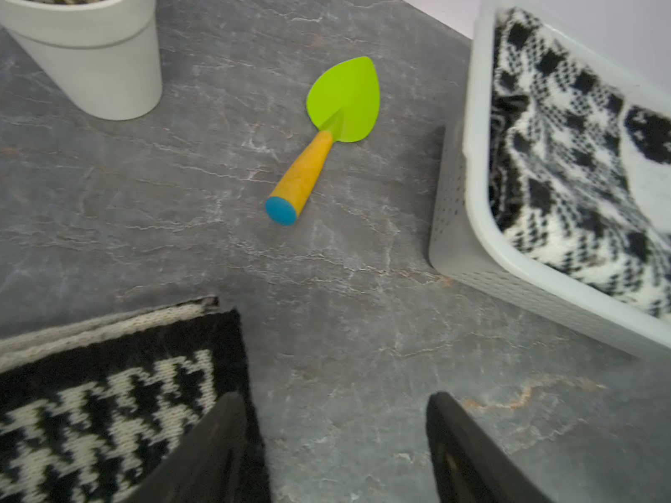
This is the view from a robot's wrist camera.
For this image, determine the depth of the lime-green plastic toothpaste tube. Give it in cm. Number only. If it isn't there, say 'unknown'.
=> unknown
